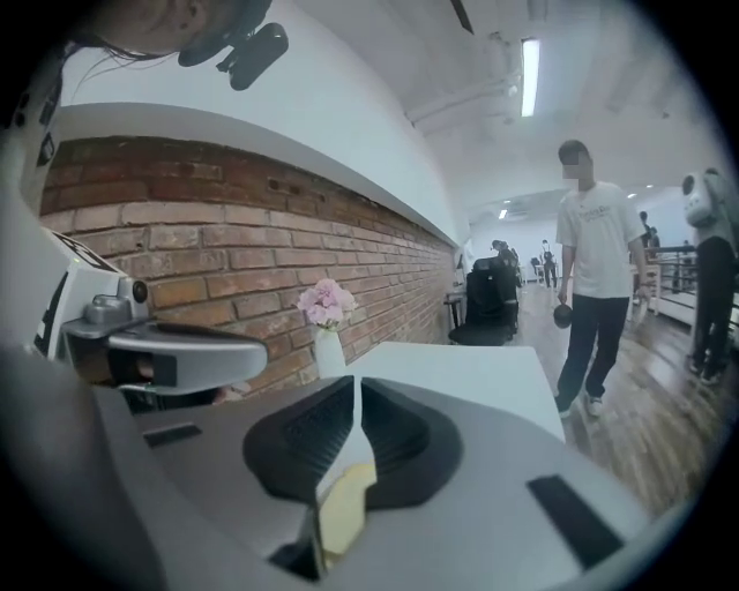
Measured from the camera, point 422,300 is 126 centimeters away.
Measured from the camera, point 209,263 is 30 centimeters away.
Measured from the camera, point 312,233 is 53 centimeters away.
